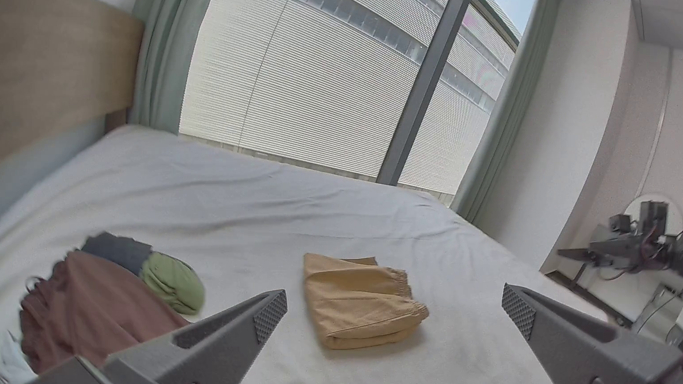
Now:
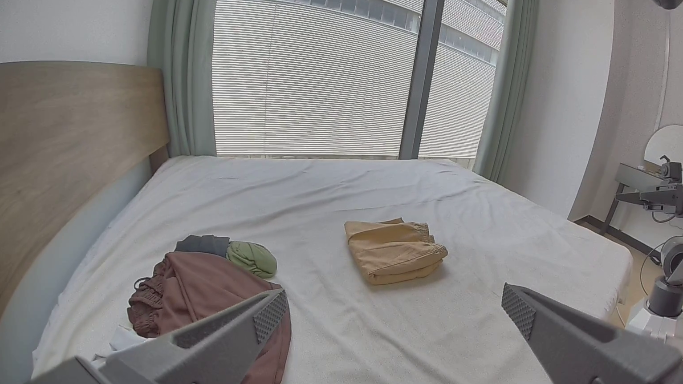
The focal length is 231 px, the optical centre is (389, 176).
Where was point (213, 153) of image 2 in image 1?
[174, 131]
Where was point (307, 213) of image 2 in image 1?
[260, 231]
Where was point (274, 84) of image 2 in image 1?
[260, 73]
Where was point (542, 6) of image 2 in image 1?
[547, 59]
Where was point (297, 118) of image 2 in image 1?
[276, 116]
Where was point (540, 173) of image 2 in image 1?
[516, 223]
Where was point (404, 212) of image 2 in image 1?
[377, 249]
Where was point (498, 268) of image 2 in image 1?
[481, 334]
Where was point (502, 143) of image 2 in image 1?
[483, 186]
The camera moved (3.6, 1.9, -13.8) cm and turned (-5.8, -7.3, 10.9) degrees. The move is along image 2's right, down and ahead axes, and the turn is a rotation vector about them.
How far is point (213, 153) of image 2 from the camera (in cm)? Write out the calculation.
Match in image 1: (174, 131)
Lens distortion: too large to triangulate
Depth ≈ 111.5 cm
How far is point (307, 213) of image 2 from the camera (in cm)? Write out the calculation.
Match in image 1: (260, 231)
Lens distortion: too large to triangulate
Depth ≈ 75.2 cm
